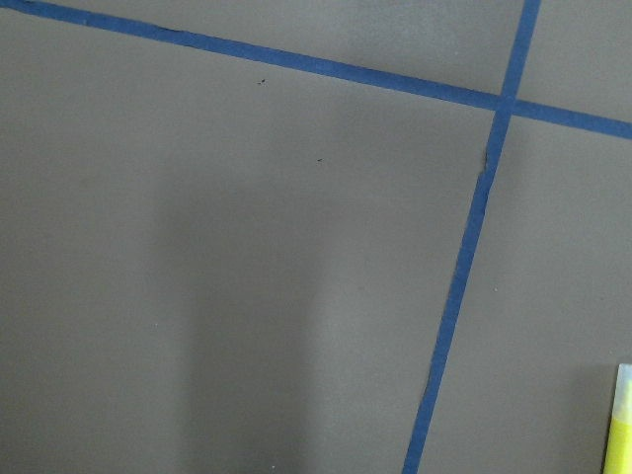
lens-to-point at [364, 181] distance (cm): 30.6
the point at [471, 287] ↔ the point at [592, 130] distance (cm): 12.7
camera range to the point at [93, 306] (cm): 32.7
range to the point at [263, 34] (cm): 30.4
dist the point at [120, 218] to the point at [19, 287] (cm): 9.3
the point at [19, 287] depth (cm): 33.0
the point at [120, 218] depth estimate (cm): 32.1
the point at [471, 287] z-depth (cm): 30.6
